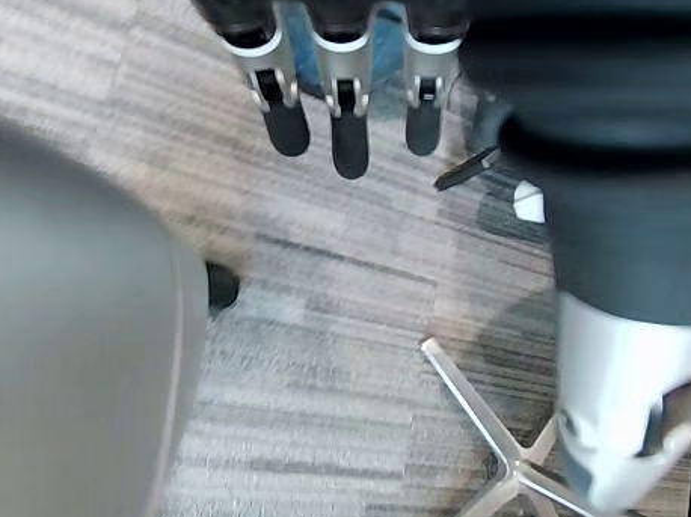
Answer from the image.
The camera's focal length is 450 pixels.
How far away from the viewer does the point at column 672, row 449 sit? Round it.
11 cm
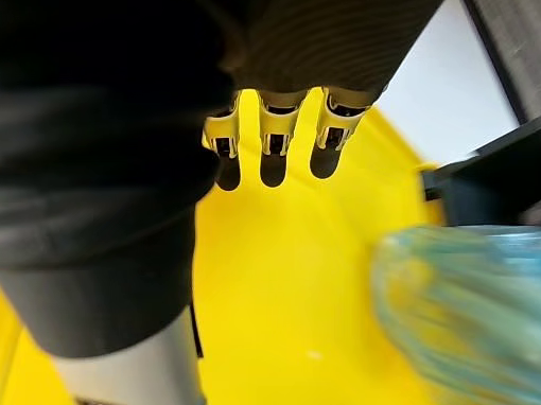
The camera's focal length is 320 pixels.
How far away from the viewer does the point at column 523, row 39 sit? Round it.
65 cm
